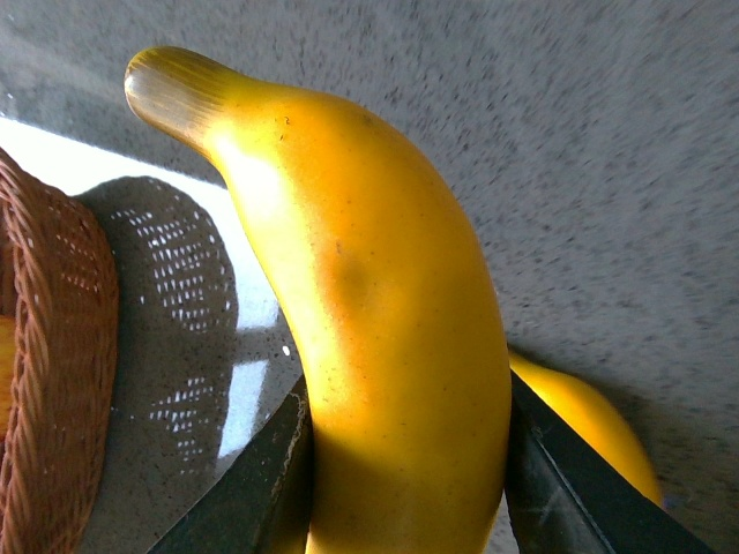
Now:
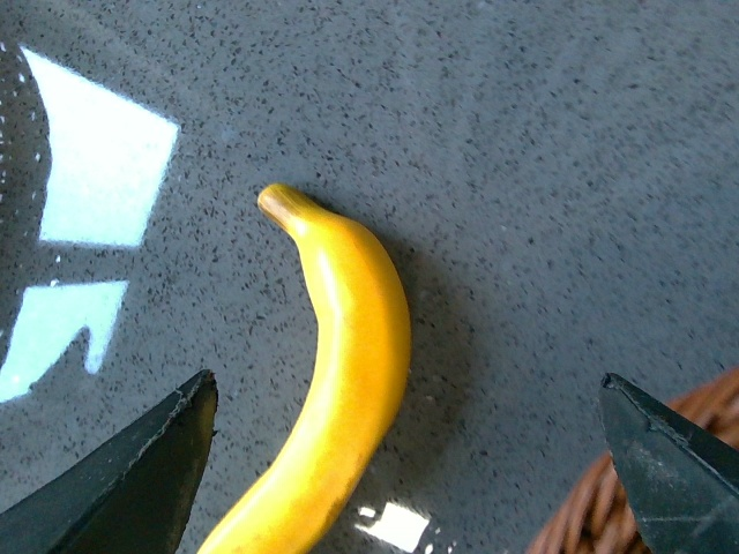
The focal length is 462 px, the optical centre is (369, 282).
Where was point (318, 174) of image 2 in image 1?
[515, 323]
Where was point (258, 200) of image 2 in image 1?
hidden
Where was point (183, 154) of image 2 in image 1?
hidden
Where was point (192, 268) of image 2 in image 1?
hidden
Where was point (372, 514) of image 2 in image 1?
out of view
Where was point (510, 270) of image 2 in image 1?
out of view
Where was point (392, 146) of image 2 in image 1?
[595, 286]
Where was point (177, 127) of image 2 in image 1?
hidden
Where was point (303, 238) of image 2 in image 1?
hidden
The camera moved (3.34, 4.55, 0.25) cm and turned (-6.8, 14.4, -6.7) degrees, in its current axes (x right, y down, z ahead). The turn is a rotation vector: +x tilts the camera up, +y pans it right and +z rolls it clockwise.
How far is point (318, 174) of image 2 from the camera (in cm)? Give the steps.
In image 1: (515, 323)
Lens distortion: small
Without the rotation = (515, 323) rotated by (6.8, -14.4, 6.7) degrees = (392, 277)
Parallax in y = 277 - 174 = 103 px
Pixels from centre = 277 - 282 = -5 px
Depth = (focal length * move down - pixels from centre * move ahead) / parallax = (462 * 4.55 - (-5) * 0.25) / 103 = (2102.1 - (-1.25)) / 103 = 2103.35 / 103 = 20.4 cm
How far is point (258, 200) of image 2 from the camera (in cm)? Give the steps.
In image 1: hidden, so can't triangulate
Depth by eye: about 20.0 cm
